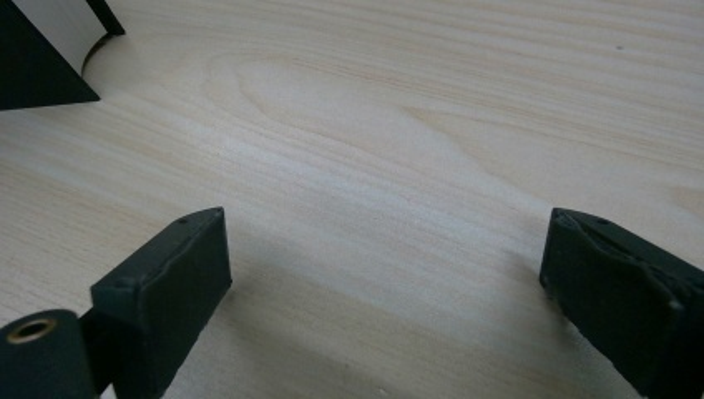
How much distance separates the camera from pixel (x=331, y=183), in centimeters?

Roughly 11.6 cm

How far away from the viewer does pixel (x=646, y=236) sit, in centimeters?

Roughly 10.3 cm

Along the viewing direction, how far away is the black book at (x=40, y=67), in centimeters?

Roughly 12.6 cm

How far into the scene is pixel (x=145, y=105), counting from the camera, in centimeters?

Roughly 13.7 cm

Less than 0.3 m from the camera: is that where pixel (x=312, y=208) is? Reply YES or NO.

YES

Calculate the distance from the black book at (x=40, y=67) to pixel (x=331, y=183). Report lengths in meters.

Roughly 0.111 m

